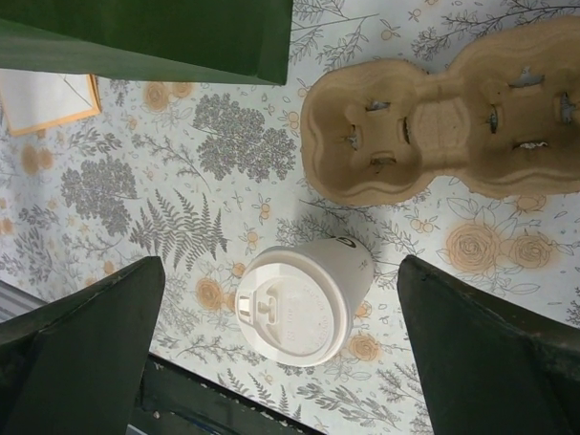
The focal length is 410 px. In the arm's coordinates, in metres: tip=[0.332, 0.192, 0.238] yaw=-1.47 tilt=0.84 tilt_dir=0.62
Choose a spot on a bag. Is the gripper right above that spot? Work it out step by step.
Bag: pixel (126, 28)
Going straight down, the gripper lands at: (402, 196)
Error right in the picture ≈ -0.121 m
Error up in the picture ≈ 0.105 m
Picture right, in the arm's axes = (cos(yaw), sin(yaw)) = (cos(-1.47), sin(-1.47)) = (0.101, -0.995)
Picture up, in the arm's axes = (-sin(yaw), cos(yaw)) = (0.995, 0.101)
Move = error right · picture right + error up · picture up = -0.121 · (0.101, -0.995) + 0.105 · (0.995, 0.101) = (0.092, 0.131) m
Target = tip + move = (0.332, 0.192) + (0.092, 0.131) = (0.424, 0.323) m
Distance to move = √(0.092² + 0.131²) = 0.160 m
Lined up (within 0.02 m)? 0.160 ≥ 0.02, so no
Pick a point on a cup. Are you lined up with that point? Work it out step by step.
Cup: pixel (303, 287)
Going straight down, the gripper lands at: (402, 196)
Error right in the picture ≈ -0.049 m
Error up in the picture ≈ -0.056 m
Picture right, in the arm's axes = (cos(yaw), sin(yaw)) = (cos(-1.47), sin(-1.47)) = (0.101, -0.995)
Picture up, in the arm's axes = (-sin(yaw), cos(yaw)) = (0.995, 0.101)
Move = error right · picture right + error up · picture up = -0.049 · (0.101, -0.995) + (-0.056) · (0.995, 0.101) = (-0.061, 0.043) m
Target = tip + move = (0.332, 0.192) + (-0.061, 0.043) = (0.271, 0.235) m
Distance to move = √((-0.061)² + 0.043²) = 0.075 m
Lined up (within 0.02 m)? 0.075 ≥ 0.02, so no
